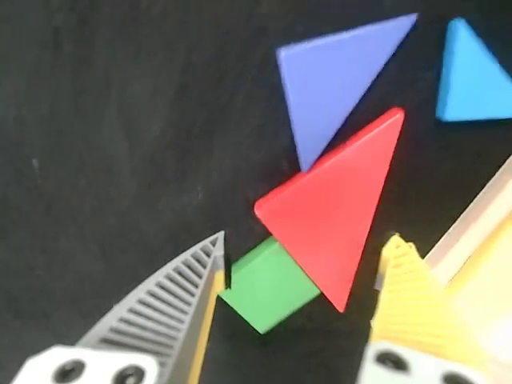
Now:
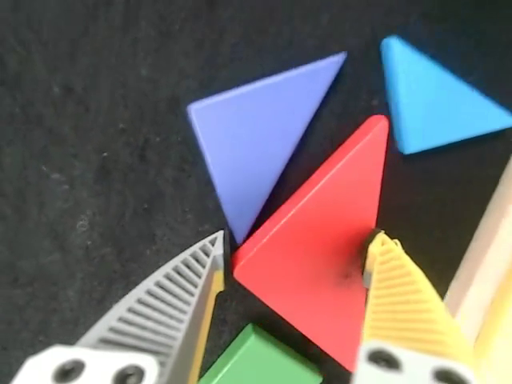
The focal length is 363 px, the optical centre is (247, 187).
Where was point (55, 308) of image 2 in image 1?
[110, 190]
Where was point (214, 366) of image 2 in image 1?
[235, 266]
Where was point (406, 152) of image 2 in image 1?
[443, 120]
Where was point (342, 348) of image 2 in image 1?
[342, 270]
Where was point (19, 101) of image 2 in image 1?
out of view
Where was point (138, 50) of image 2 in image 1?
out of view
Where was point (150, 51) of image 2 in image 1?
out of view
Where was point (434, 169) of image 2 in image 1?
[458, 140]
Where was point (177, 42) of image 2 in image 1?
out of view
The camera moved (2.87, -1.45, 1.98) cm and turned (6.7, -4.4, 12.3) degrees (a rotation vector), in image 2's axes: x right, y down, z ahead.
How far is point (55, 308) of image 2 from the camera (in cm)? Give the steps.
Match in image 1: (110, 190)
Lens distortion: small
With the camera's turn undone = (110, 190) rotated by (-6.7, 4.4, -12.3) degrees = (148, 258)
Parallax in x = 148 - 55 = 93 px
Pixels from centre = 148 - 247 = -99 px
Depth = (focal length × move right - pixels from centre × move ahead) / parallax = (363 × 2.87 - (-99) × 1.98) / 93 = (1041.81 - (-196.02)) / 93 = 1237.83 / 93 = 13.3 cm
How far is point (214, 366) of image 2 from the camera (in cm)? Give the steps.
Match in image 1: (235, 266)
Lens distortion: small
With the camera's turn undone = (235, 266) rotated by (-6.7, 4.4, -12.3) degrees = (285, 310)
Parallax in x = 285 - 214 = 71 px
Pixels from centre = 285 - 247 = 38 px
Depth = (focal length × move right - pixels from centre × move ahead) / parallax = (363 × 2.87 - 38 × 1.98) / 71 = (1041.81 - 75.24) / 71 = 966.57 / 71 = 13.6 cm
